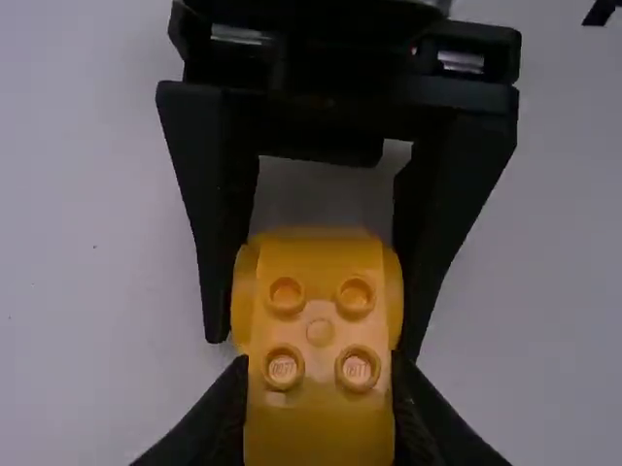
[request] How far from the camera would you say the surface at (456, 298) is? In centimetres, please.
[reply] Roughly 15.3 cm
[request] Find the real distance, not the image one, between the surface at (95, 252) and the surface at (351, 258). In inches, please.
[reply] Roughly 4.5 in
